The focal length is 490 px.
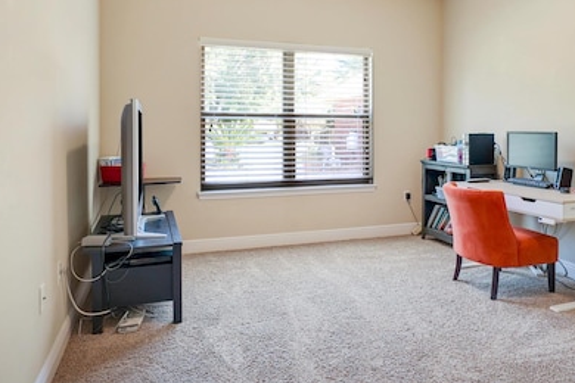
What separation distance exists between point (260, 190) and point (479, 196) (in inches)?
91.2

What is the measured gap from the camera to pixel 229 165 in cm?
480

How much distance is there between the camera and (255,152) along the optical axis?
4855 millimetres

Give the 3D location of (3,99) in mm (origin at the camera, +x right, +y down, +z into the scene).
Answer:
(-942, -318, 1758)

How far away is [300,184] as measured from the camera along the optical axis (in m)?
4.98

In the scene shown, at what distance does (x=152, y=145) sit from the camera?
15.0ft

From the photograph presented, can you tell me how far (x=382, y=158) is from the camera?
518cm

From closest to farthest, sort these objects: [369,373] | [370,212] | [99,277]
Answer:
[369,373] → [99,277] → [370,212]

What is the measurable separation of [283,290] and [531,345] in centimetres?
170

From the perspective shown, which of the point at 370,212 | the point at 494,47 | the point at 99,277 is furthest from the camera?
the point at 370,212

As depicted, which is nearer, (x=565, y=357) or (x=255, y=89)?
(x=565, y=357)

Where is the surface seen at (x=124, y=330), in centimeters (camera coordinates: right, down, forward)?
(-91, 78, 301)

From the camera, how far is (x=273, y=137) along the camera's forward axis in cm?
488

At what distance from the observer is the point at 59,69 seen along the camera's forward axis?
2679mm

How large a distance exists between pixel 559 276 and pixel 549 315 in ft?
3.28

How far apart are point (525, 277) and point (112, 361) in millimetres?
2929

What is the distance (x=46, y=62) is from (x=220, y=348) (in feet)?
5.44

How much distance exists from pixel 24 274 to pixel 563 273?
367 centimetres

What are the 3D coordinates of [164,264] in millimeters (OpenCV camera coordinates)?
(-704, 416, 3035)

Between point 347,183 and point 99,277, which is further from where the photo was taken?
point 347,183

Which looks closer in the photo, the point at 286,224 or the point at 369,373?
the point at 369,373

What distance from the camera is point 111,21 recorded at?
436 cm

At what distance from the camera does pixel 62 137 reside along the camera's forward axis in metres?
2.74
